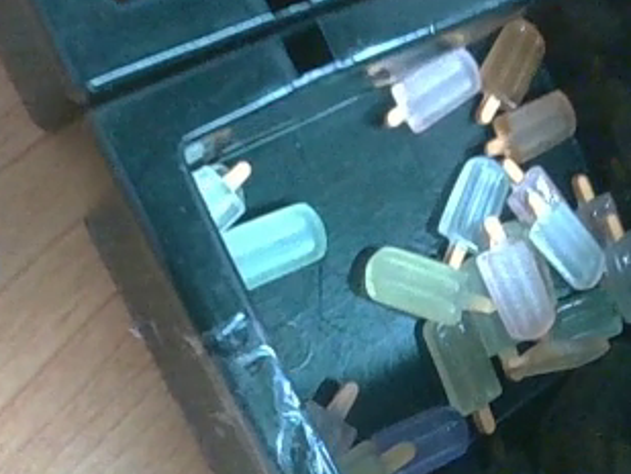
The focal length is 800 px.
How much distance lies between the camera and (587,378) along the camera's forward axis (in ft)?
0.744

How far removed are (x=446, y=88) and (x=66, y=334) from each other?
0.120 meters

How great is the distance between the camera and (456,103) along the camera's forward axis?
223 mm

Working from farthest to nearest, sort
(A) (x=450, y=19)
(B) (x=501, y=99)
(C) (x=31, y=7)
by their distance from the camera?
(B) (x=501, y=99)
(A) (x=450, y=19)
(C) (x=31, y=7)

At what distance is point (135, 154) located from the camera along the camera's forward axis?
0.107 meters

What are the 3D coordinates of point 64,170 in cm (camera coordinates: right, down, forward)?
(-5.7, -1.5, 17.9)

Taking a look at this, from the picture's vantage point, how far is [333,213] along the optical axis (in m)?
0.206

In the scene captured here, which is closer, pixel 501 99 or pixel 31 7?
pixel 31 7

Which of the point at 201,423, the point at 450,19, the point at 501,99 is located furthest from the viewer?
the point at 501,99

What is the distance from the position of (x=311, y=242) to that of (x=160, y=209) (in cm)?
9.4

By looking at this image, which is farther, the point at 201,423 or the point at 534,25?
the point at 534,25

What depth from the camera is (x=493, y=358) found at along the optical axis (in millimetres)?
220

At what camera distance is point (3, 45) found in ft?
0.540

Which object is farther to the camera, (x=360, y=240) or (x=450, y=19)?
(x=360, y=240)

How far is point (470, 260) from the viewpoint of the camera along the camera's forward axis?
0.219m

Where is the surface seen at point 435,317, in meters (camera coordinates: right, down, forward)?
(0.031, 0.021, 0.210)

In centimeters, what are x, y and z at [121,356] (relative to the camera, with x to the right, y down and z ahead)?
(-4.4, 2.7, 18.1)

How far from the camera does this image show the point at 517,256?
0.721 feet

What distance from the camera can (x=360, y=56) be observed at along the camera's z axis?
0.409 ft

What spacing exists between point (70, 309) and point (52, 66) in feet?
0.274

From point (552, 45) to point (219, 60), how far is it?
15.5cm

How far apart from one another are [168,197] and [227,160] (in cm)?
8.7

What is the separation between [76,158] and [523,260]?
12.1 cm
